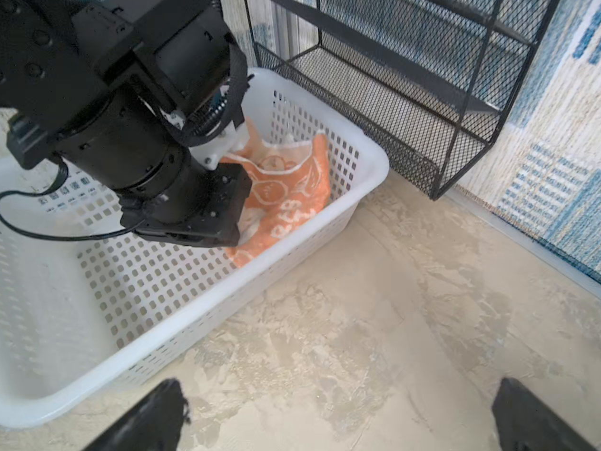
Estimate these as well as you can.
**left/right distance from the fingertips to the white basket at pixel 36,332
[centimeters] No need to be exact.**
24 cm left.

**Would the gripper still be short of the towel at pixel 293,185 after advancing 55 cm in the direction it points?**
Nope.

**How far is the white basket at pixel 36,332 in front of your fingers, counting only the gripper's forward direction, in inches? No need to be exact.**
5 in.

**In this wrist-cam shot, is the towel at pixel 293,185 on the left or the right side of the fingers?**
Left.

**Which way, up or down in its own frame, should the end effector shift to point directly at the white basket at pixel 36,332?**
Down.

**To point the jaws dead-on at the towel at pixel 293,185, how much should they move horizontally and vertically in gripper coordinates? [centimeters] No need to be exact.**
6 cm left; 6 cm down.

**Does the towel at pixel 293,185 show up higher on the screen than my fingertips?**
Yep.

